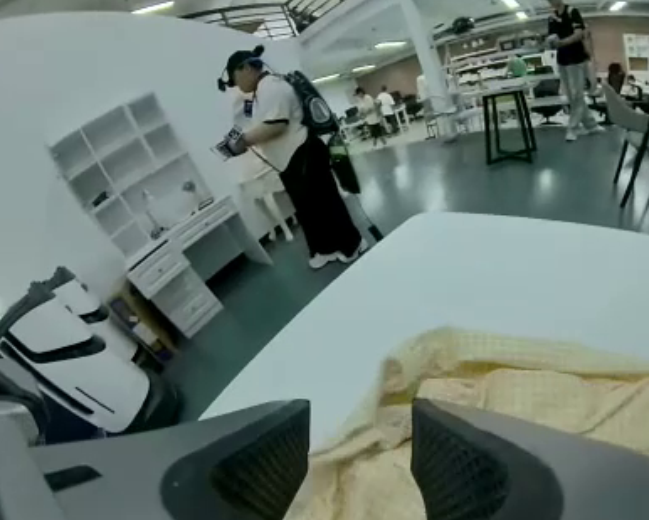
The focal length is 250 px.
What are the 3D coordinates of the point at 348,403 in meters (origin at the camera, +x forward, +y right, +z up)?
(0.217, 0.020, -0.134)

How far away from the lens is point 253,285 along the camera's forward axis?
7.573ft

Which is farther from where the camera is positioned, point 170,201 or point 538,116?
point 538,116

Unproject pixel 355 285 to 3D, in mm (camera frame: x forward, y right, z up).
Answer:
(366, 45, -37)

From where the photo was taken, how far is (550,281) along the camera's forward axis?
0.705ft

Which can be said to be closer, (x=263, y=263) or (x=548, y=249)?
(x=548, y=249)

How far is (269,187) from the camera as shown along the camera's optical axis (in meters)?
2.571

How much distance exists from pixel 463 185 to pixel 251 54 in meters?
2.029

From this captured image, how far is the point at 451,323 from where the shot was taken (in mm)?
239

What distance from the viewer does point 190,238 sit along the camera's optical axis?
194.7 centimetres

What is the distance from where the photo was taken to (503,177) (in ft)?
6.431

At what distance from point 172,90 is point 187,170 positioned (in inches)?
32.49

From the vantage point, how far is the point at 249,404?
0.881ft

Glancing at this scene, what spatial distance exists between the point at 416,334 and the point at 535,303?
0.434ft

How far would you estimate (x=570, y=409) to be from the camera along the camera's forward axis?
0.102 m

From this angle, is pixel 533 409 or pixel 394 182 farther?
pixel 394 182

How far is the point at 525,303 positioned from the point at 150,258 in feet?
6.584
